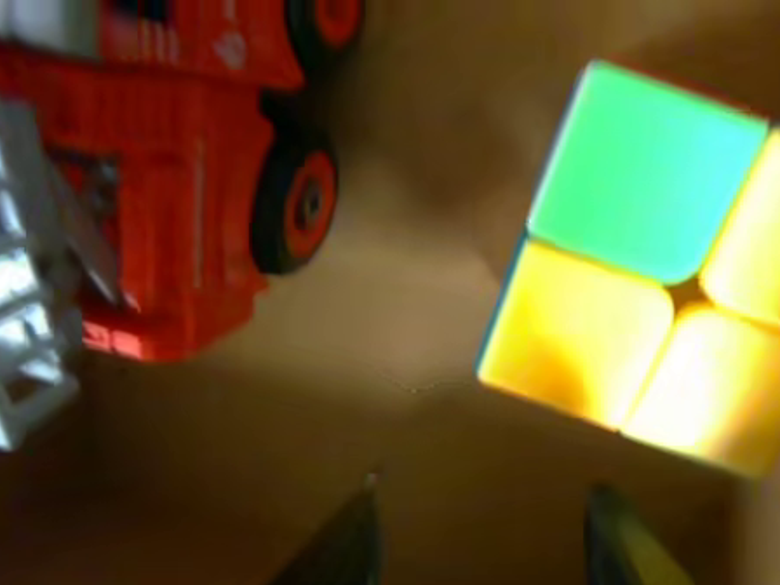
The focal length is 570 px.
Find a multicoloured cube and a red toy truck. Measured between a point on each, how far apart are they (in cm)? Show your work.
Multicoloured cube: pixel (699, 201), depth ≈ 7.9 cm
Red toy truck: pixel (161, 119), depth ≈ 8.4 cm
Gap in the image plane ≈ 8.0 cm
Depth gap = 8.4 - 7.9 = 0.5 cm
Distance = sqrt(gap in the image plane^2 + depth gap^2) = sqrt(8.0^2 + 0.5^2) = 8.0 cm
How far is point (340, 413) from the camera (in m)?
0.16
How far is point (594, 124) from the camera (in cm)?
7.8
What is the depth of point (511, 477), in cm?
15.5
